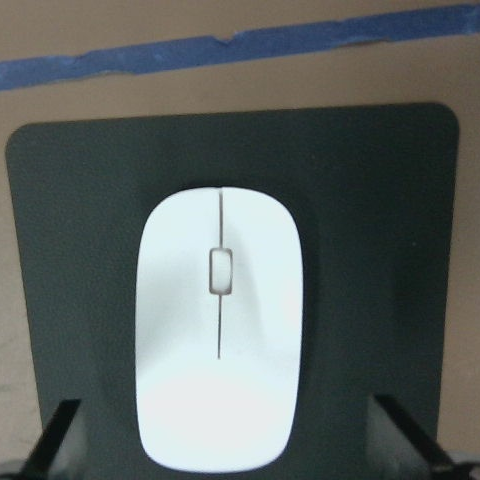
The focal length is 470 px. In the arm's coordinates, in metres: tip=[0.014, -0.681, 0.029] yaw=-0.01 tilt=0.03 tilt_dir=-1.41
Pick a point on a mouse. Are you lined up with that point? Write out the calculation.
Mouse: pixel (219, 274)
Where the gripper would land: (220, 390)
Offset right in the image ≈ 0.000 m
Offset up in the image ≈ 0.044 m
Image right, in the arm's axes = (cos(yaw), sin(yaw)) = (cos(-0.01), sin(-0.01)) = (1.000, -0.010)
Image up, in the arm's axes = (-sin(yaw), cos(yaw)) = (0.010, 1.000)
Move = offset right × image right + offset up × image up = 0.000 × (1.000, -0.010) + 0.044 × (0.010, 1.000) = (0.000, 0.044) m
New position = tip + move = (0.014, -0.681) + (0.000, 0.044) = (0.014, -0.637) m
Distance to move = √(0.000² + 0.044²) = 0.044 m
Lined up (within 0.02 m)? 0.044 ≥ 0.02, so no
